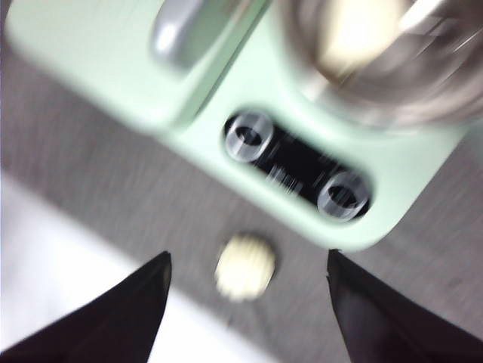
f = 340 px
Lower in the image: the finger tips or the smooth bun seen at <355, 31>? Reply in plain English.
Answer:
The finger tips are lower in the image.
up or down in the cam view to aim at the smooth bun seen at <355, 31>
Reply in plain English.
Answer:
To aim directly at the smooth bun seen at <355, 31>, the end effector must shift, in its own camera frame, up.
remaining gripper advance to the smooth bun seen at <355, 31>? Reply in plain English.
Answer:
The axial distance from the jaws to the smooth bun seen at <355, 31> is 11.1cm.
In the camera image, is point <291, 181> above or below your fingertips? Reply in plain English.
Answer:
Point <291, 181> appears above the fingertips in the camera image.
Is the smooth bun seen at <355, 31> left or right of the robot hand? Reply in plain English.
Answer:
Aligning the TCP with the smooth bun seen at <355, 31> requires a shift to the right.
